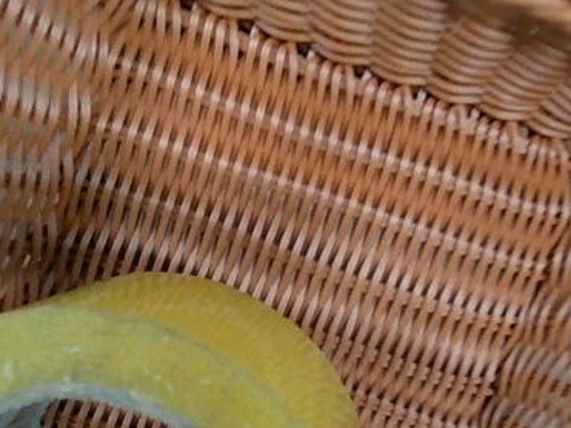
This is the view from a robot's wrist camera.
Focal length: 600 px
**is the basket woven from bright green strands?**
No, the woven strands are an orangey brown.

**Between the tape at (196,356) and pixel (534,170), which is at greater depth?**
pixel (534,170)

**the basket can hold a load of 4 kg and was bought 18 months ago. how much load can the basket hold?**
The basket can hold 4 kg.

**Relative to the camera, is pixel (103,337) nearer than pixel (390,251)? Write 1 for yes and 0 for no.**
1

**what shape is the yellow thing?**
It's round like a ring, with a hole in the middle.

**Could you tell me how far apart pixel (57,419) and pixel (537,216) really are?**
0.190 meters

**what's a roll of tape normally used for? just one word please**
sticking

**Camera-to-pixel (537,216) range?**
0.205 meters

